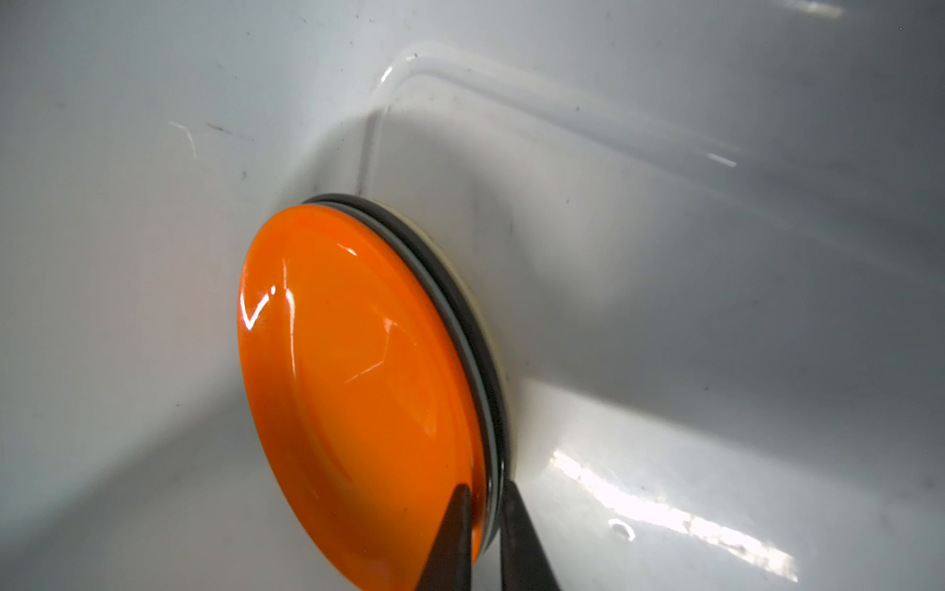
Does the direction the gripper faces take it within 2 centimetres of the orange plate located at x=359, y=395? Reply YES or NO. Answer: NO
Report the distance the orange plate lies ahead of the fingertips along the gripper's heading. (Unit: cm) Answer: 4.6 centimetres
